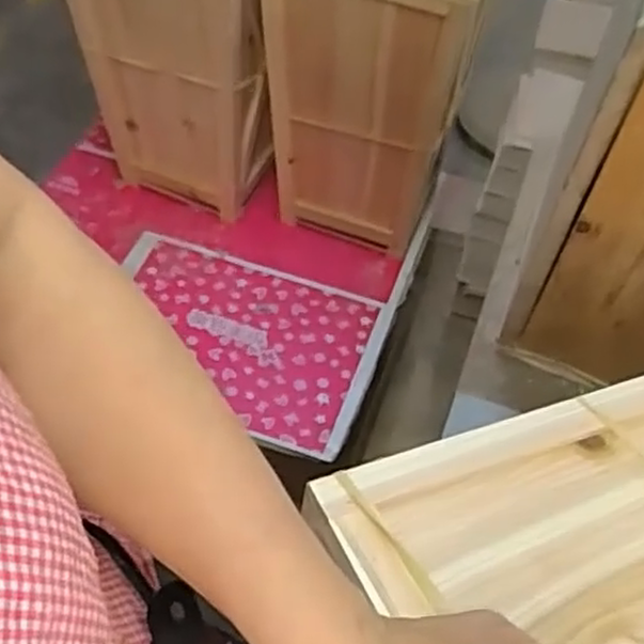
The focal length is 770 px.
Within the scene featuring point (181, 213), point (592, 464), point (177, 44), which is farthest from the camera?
point (181, 213)

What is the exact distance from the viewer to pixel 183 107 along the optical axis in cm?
107.8

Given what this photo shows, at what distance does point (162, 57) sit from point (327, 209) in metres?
0.311

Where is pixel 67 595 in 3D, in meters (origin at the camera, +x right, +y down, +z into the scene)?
(-0.066, 0.071, 0.196)

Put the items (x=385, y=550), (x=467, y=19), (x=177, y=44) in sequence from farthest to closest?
1. (x=177, y=44)
2. (x=467, y=19)
3. (x=385, y=550)

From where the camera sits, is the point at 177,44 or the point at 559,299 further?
the point at 177,44

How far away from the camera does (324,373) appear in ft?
3.521

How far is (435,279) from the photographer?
170.1cm

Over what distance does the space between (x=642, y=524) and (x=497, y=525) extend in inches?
3.43

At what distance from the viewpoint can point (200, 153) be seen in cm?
113.4

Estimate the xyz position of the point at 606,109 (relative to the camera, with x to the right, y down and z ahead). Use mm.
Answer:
(208, -155, 571)

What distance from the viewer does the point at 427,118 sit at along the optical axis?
0.973 m

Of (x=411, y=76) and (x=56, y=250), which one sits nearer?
(x=56, y=250)

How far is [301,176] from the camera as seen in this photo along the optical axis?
1.117m

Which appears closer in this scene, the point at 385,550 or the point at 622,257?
the point at 385,550

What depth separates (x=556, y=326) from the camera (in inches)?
29.76

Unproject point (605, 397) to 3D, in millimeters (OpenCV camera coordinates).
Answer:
(176, 47, 477)

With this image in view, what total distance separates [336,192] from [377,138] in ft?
0.432

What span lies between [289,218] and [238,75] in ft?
0.801

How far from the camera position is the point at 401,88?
0.954 meters

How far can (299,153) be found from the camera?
108.3cm

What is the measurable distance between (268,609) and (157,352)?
0.102m

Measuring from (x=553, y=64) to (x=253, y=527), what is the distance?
1.129 metres
